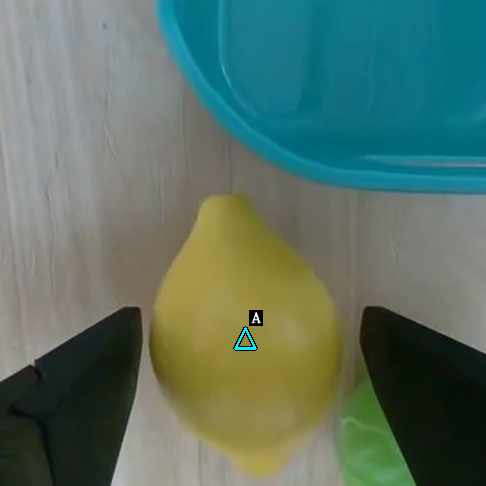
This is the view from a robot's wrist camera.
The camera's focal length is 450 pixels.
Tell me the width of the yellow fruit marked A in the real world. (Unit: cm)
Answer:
5.2 cm
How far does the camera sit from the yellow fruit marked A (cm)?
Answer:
9.8 cm
